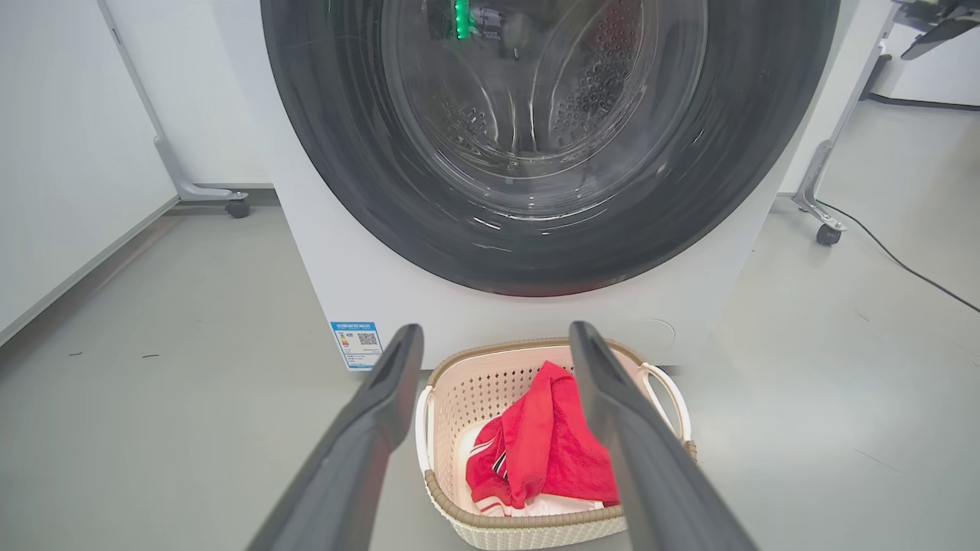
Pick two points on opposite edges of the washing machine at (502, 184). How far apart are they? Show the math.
Real span ≈ 55.6 cm
Edges: (274, 184), (779, 184)
Apparent span = 779 - 274 = 505 px
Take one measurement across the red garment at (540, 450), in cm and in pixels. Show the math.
Real span ≈ 13.2 cm
Edges: (538, 373), (542, 493)
Apparent span = sqrt((542 - 538)^2 + (493 - 373)^2) = 120 px
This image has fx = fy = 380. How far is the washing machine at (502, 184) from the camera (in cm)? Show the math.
Distance = focal length * real span / apparent span = 380 * 55.6 / 505 = 41.8 cm
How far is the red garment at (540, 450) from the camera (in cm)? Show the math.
Distance = focal length * real span / apparent span = 380 * 13.2 / 120 = 41.8 cm
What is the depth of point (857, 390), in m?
0.593
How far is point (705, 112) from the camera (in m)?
0.345
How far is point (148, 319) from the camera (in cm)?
73.0
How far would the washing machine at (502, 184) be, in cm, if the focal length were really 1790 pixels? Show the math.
Distance = focal length * real span / apparent span = 1790 * 55.6 / 505 = 197.1 cm
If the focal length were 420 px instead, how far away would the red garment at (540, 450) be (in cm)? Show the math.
Distance = focal length * real span / apparent span = 420 * 13.2 / 120 = 46.2 cm
